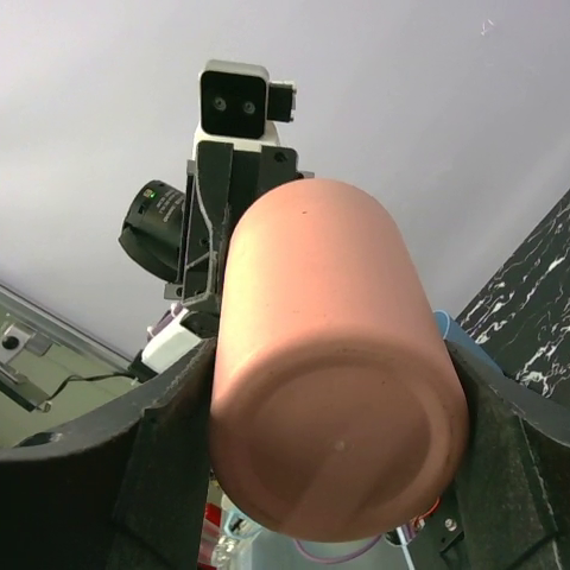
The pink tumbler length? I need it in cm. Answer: 10.9 centimetres
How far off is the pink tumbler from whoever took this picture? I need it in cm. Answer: 10.2 centimetres
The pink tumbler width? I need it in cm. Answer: 5.6 centimetres
